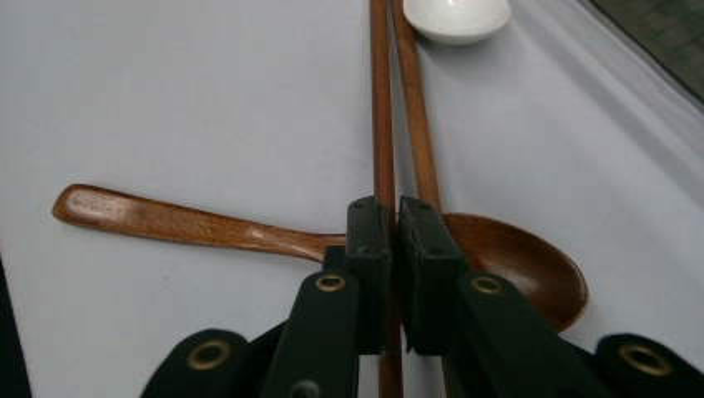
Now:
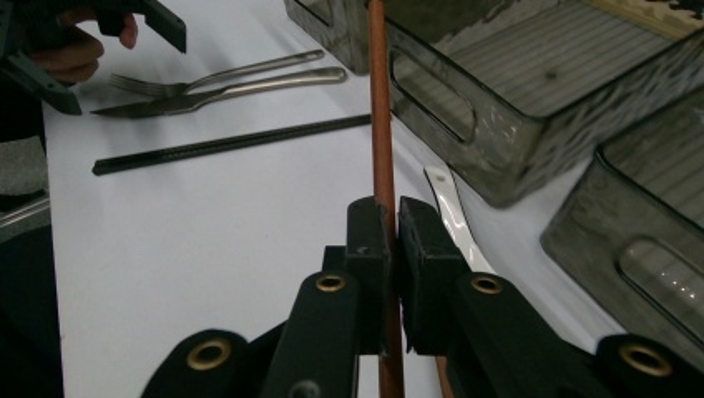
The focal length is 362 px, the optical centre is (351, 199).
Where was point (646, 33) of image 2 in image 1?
out of view
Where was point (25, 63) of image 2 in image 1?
out of view
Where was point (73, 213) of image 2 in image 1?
out of view
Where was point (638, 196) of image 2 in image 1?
out of view
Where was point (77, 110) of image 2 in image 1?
moved
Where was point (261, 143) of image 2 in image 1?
out of view
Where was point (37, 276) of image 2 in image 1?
out of view
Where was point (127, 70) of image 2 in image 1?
out of view
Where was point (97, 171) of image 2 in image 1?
out of view
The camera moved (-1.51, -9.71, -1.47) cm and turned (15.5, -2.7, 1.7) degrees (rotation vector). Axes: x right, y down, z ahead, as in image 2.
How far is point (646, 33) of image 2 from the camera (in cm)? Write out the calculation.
In image 1: out of view, so can't triangulate
Depth by eye ≈ 31.2 cm
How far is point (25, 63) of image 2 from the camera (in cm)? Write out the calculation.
In image 1: out of view, so can't triangulate
Depth by eye ≈ 22.4 cm
